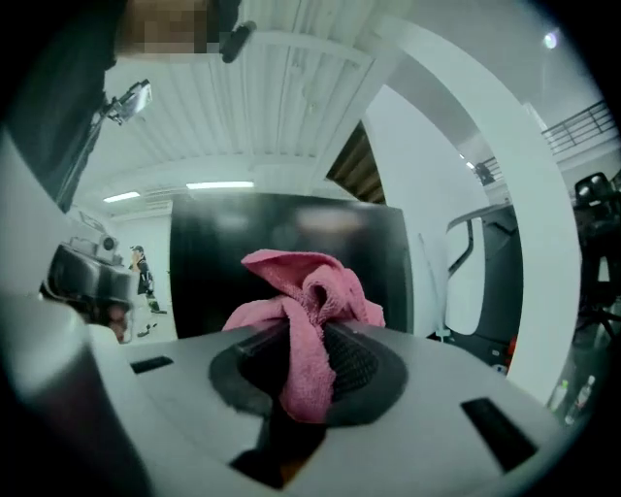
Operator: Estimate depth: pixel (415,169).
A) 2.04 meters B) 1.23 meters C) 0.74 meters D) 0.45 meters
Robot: B
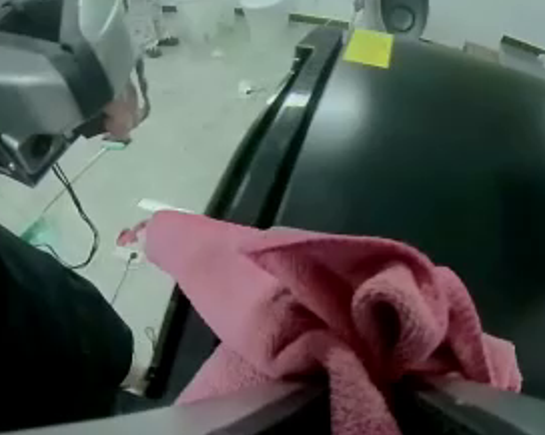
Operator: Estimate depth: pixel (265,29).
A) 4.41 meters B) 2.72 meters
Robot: B
